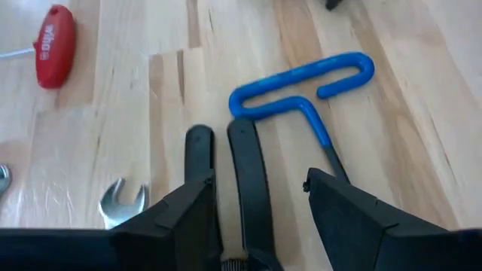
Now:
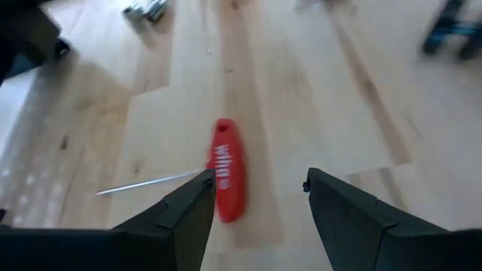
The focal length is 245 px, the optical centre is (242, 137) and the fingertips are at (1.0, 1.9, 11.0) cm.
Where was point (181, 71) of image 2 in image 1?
out of view
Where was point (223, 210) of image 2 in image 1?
[43, 76]
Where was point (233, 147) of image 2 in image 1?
[58, 28]
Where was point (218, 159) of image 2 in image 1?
[45, 36]
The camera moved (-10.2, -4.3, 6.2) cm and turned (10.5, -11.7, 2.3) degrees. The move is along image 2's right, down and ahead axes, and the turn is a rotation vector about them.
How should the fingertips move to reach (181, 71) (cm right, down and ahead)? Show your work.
Match in image 1: out of view, so can't triangulate
Estimated depth ~ 25.2 cm
Right of the camera = (x - centre x) * depth / focal length = (181 - 242) * 25.2 / 245 = -6.3 cm
Down from the camera = (y - centre y) * depth / focal length = (71 - 137) * 25.2 / 245 = -6.8 cm
Offset = (right, down, depth) - fingertips = (-6.3, -6.8, 25.2) - (1.0, 1.9, 11.0) = (-7.3, -8.7, 14.2) cm
Is that point where the fingertips would close? no
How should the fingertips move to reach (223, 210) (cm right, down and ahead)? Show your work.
Match in image 1: (43, 76)
Lens distortion: small
Without the rotation = (43, 76) rotated by (-10.5, 11.7, -2.3) degrees = (117, 133)
Disparity in x = 117 - 223 = -106 px
Pixels from centre = 117 - 242 = -125 px
Depth = (focal length * move right - pixels from centre * move ahead) / disparity = (245 * (-10.2) - (-125) * 6.2) / (-106) = (-2499 - (-775)) / (-106) = -1724 / (-106) = 16.3 cm
Right of the camera = (x - centre x) * depth / focal length = (223 - 242) * 16.3 / 245 = -1.3 cm
Down from the camera = (y - centre y) * depth / focal length = (210 - 137) * 16.3 / 245 = 4.9 cm
Offset = (right, down, depth) - fingertips = (-1.3, 4.9, 16.3) - (1.0, 1.9, 11.0) = (-2.3, 3.0, 5.3) cm
Is that point where the fingertips would close? no
